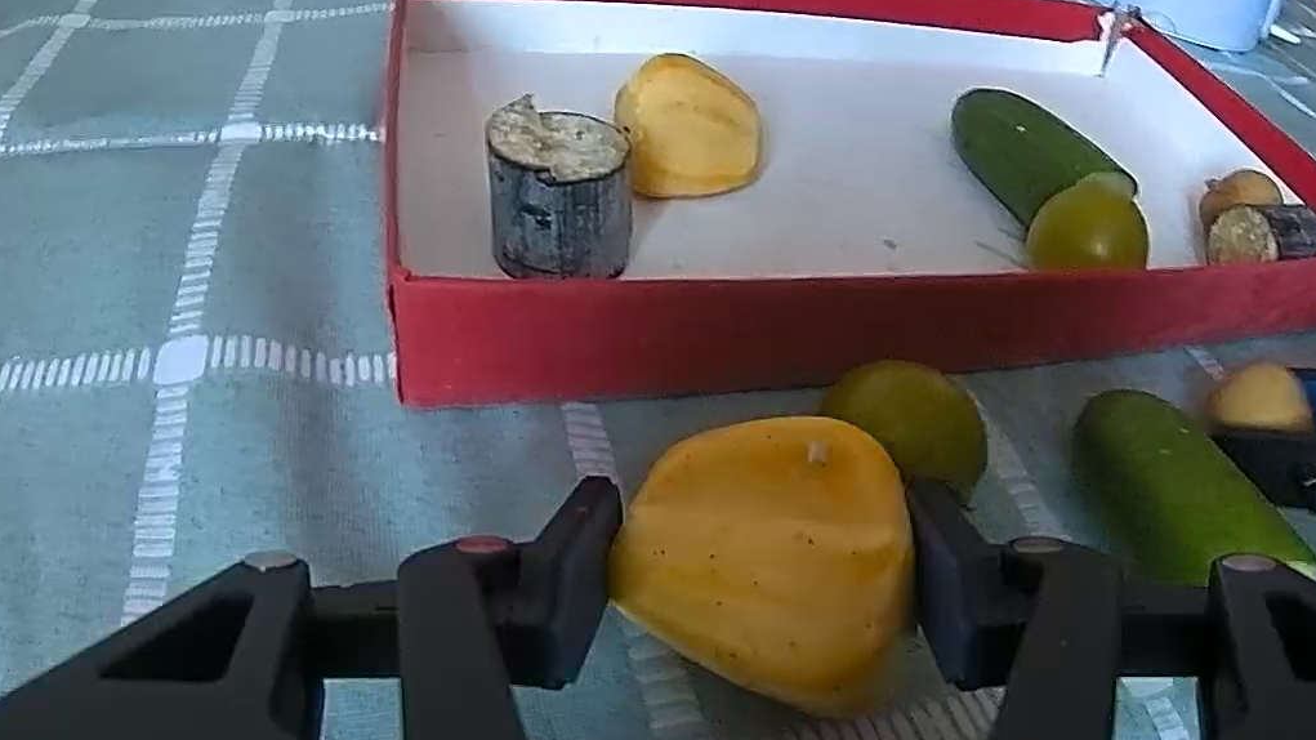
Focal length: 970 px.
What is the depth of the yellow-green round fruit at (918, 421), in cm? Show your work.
Real size ≈ 3.3 cm
Endpoints: (853, 370), (984, 472)
Apparent size = √((984 − 853)² + (472 − 370)²) = 166 px
Distance = focal length × real size / apparent size = 970 × 3.3 / 166 = 19.3 cm
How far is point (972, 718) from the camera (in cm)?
15.3
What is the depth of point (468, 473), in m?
0.179
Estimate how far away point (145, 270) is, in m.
0.202
